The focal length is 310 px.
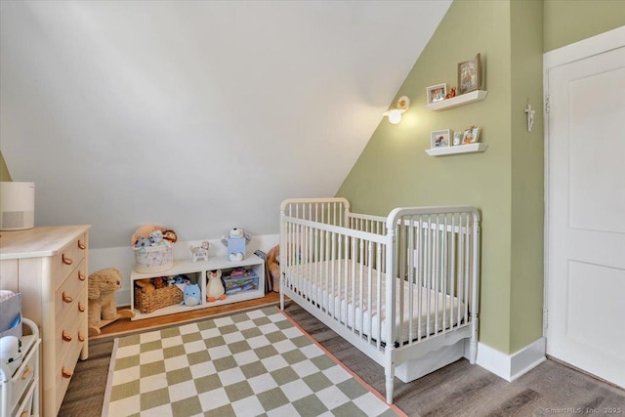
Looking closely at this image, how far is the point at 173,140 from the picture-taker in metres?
2.30

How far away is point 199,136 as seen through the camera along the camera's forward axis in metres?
2.34

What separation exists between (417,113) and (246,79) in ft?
4.32

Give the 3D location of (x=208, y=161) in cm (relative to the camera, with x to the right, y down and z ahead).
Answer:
(-87, -39, 257)

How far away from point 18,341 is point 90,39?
1.52 m

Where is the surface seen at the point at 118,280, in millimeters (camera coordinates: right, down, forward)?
(-1586, 591, 2521)

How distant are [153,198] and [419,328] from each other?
2.37m

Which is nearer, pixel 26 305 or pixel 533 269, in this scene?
pixel 26 305

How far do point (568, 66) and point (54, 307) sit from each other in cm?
301

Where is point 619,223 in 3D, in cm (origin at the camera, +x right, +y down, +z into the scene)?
(171, 8, 171)

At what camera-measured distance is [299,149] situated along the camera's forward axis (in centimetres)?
279

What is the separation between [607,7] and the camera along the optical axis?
5.50ft

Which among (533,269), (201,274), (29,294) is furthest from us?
(201,274)

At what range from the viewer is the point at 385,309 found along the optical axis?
5.62 feet

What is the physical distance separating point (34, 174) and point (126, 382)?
5.19 feet

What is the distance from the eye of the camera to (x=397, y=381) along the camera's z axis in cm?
181

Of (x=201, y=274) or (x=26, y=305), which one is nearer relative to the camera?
(x=26, y=305)

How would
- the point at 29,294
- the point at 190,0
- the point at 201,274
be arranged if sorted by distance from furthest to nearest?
1. the point at 201,274
2. the point at 190,0
3. the point at 29,294

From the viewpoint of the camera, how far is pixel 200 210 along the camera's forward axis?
9.93ft

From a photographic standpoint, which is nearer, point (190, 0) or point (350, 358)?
point (190, 0)

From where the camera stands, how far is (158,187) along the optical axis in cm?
264

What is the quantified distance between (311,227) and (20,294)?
5.44 feet

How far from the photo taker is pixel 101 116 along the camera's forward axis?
6.59 ft
